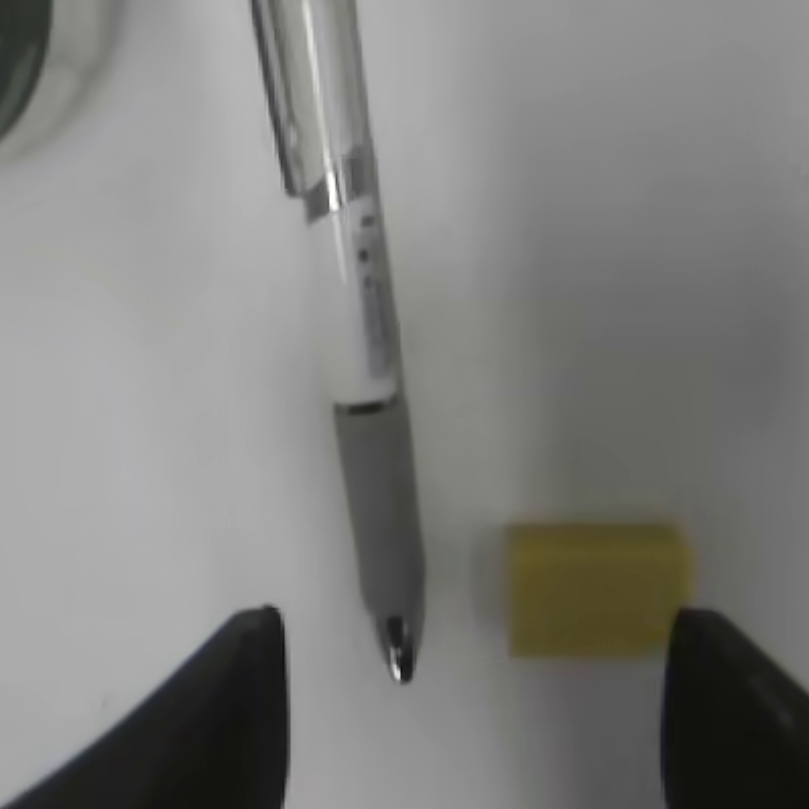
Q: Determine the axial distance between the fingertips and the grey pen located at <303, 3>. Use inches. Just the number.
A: 2.4
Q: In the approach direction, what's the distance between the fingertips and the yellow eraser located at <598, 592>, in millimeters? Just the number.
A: 52
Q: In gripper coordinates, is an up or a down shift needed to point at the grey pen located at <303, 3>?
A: up
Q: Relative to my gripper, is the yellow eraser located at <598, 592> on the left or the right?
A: right
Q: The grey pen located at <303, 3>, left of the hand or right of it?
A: left
